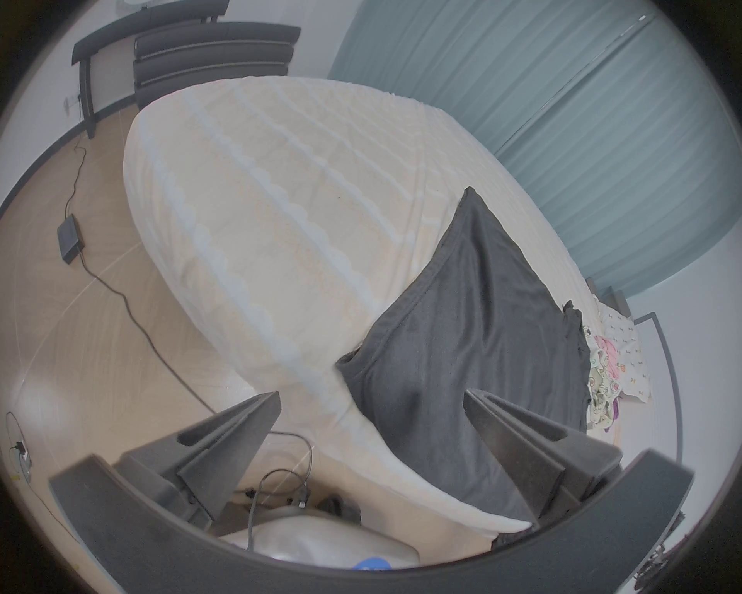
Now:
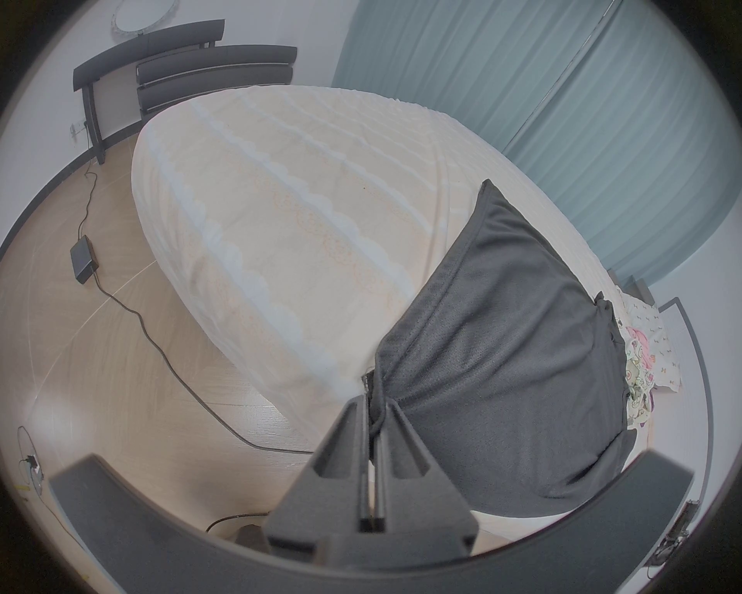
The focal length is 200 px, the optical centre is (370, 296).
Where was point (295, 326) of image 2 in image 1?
[269, 322]
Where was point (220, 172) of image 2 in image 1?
[209, 176]
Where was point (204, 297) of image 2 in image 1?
[193, 291]
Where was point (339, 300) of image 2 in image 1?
[305, 302]
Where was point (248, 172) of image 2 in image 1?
[234, 178]
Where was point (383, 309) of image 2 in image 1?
[342, 311]
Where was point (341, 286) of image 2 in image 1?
[308, 291]
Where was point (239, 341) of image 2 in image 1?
[223, 331]
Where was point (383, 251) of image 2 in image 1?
[348, 260]
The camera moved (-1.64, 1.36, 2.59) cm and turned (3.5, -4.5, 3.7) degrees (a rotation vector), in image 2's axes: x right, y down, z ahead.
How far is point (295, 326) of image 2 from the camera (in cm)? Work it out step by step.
Match in image 1: (269, 322)
Lens distortion: too large to triangulate
Estimated depth ≈ 10.9 cm
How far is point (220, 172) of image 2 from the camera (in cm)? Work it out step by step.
Match in image 1: (209, 176)
Lens distortion: too large to triangulate
Estimated depth ≈ 13.1 cm
